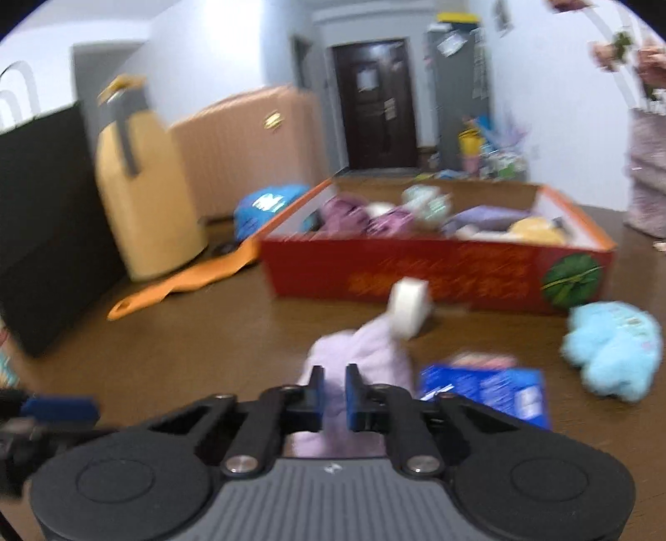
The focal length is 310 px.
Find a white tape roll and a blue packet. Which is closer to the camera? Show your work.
White tape roll: at (410, 308), depth ~ 22.9 cm
Blue packet: at (491, 391), depth ~ 15.2 cm
Depths: 15.2 < 22.9
Closer: blue packet
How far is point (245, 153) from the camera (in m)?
0.49
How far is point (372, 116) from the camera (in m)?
3.97
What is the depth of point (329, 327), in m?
0.26
